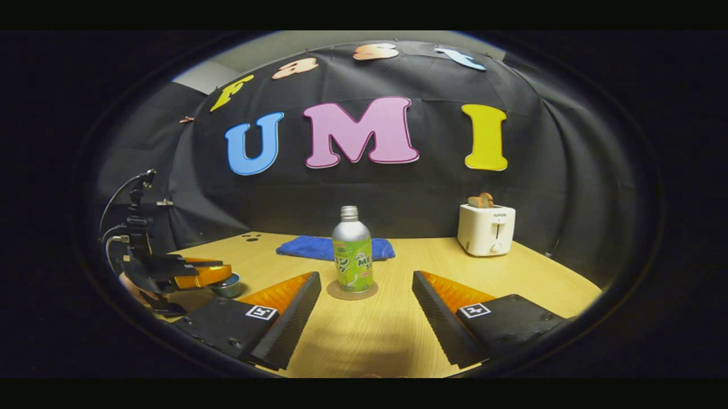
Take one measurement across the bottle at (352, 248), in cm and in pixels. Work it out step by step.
Actual size ≈ 6.5 cm
Edge pixels: (333, 251), (371, 247)
Apparent size = √((371 - 333)² + (251 - 247)²) = 38 px
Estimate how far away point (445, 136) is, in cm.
47.4
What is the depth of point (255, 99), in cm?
50.9
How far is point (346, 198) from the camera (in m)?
0.597
